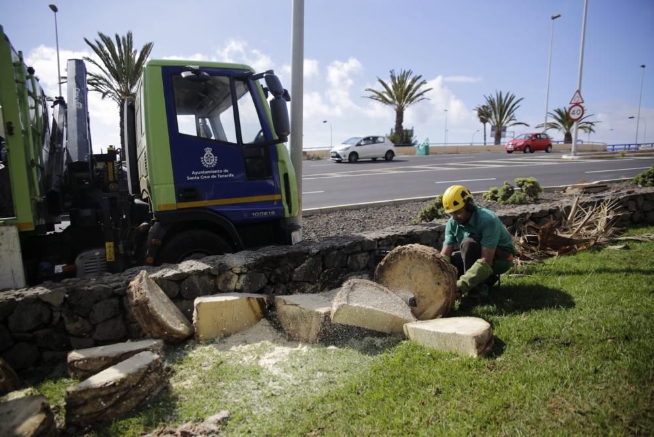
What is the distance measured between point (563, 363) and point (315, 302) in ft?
6.56

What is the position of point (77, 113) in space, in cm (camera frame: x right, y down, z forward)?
(-345, -145, 596)

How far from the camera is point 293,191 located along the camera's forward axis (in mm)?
5051

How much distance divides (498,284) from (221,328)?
121 inches

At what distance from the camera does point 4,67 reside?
4.07 meters

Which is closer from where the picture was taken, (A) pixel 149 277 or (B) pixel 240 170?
(A) pixel 149 277

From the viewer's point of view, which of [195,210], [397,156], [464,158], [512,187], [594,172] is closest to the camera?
[195,210]

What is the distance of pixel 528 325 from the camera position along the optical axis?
12.2ft

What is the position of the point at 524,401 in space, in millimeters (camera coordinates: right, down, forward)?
(1239, 1147, 2705)

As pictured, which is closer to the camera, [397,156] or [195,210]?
[195,210]

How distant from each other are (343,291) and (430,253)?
38.7 inches

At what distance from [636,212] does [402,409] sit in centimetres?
749

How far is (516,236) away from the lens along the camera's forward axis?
6.53 m

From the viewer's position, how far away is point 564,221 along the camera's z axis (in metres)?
7.11

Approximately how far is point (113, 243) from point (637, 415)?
4791 mm

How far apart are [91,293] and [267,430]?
2032 mm

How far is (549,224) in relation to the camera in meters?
6.27

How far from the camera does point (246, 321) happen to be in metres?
3.91

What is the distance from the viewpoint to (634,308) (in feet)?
12.7

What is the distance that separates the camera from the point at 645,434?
93.0 inches

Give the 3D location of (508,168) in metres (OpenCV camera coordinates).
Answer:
(8.04, -2.23, 19.06)

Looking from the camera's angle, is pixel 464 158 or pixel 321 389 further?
pixel 464 158

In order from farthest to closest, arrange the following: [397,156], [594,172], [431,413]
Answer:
[397,156] > [594,172] > [431,413]
